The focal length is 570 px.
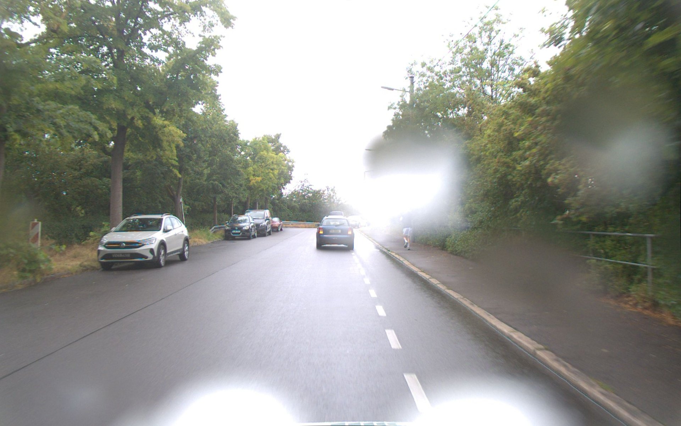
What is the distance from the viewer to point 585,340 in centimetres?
662

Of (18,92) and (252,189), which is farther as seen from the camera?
(252,189)

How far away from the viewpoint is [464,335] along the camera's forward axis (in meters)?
7.51

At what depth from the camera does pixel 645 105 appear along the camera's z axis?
441 cm

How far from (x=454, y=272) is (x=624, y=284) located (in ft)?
19.3

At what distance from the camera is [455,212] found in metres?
22.7

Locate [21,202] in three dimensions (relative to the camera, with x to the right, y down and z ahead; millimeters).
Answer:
(-12218, -235, 21535)

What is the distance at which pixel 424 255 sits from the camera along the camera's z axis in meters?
21.8

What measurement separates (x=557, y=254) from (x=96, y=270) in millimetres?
12333

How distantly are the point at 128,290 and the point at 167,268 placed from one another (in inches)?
204

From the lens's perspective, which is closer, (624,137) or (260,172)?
(624,137)

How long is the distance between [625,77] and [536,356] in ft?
10.4

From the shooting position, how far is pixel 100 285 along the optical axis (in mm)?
12553

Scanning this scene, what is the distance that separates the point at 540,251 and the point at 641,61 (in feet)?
31.4

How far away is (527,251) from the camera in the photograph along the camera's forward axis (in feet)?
48.5

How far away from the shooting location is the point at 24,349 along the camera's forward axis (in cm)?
632

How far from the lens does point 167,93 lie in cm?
2024

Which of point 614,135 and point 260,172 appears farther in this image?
point 260,172

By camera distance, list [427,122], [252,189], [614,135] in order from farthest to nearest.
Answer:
[252,189]
[427,122]
[614,135]

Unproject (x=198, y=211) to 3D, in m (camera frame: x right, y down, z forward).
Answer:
(-13.21, 0.18, 51.31)

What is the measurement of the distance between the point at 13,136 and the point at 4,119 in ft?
1.96

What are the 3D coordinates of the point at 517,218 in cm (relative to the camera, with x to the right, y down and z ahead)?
(469, 22, 1570)

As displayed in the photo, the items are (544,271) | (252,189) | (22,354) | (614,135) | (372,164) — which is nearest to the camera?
(614,135)
